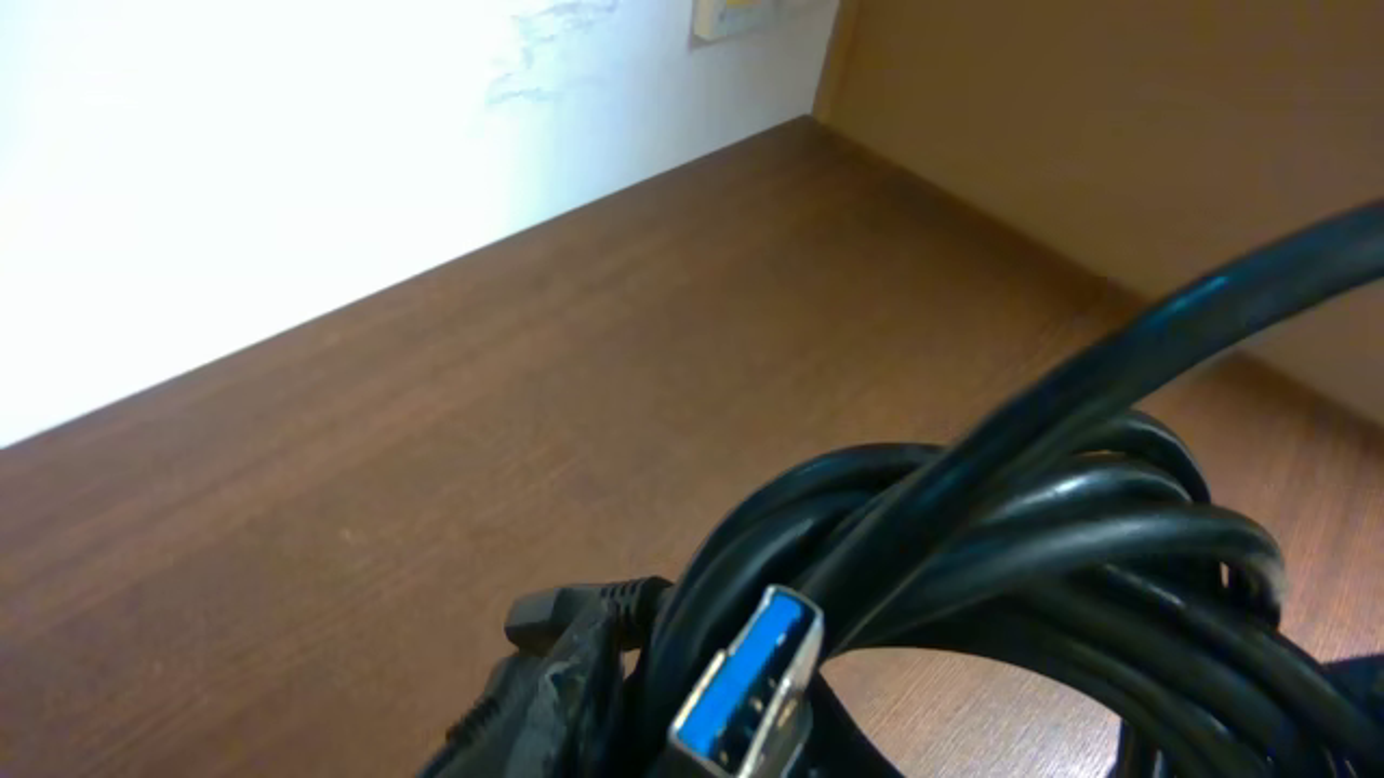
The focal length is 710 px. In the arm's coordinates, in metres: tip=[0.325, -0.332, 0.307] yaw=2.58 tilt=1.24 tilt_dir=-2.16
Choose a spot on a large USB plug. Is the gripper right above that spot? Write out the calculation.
Large USB plug: pixel (738, 733)
Spot straight below the gripper: (686, 638)
Gap right in the picture ≈ 0.005 m
Gap up in the picture ≈ -0.017 m
Picture right, in the arm's axes = (cos(yaw), sin(yaw)) = (cos(2.58), sin(2.58)) = (-0.846, 0.533)
Picture up, in the arm's axes = (-sin(yaw), cos(yaw)) = (-0.533, -0.846)
Move = gap right * picture right + gap up * picture up = 0.005 * (-0.846, 0.533) + (-0.017) * (-0.533, -0.846) = (0.005, 0.017) m
New position = tip + move = (0.325, -0.332) + (0.005, 0.017) = (0.330, -0.315) m
Distance to move = sqrt(0.005^2 + 0.017^2) = 0.018 m
Lined up (within 0.02 m)? 0.018 < 0.02, so yes
